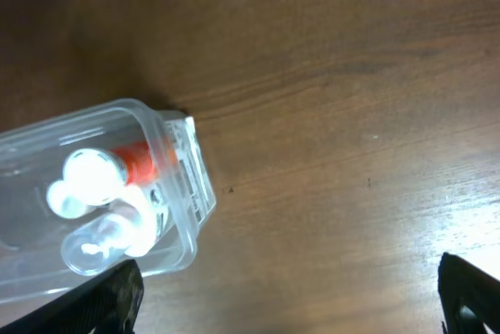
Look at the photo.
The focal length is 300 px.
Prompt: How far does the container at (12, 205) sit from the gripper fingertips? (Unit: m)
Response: 0.405

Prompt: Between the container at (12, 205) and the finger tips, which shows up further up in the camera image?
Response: the container at (12, 205)

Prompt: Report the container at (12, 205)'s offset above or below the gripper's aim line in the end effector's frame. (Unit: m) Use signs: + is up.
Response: -0.117

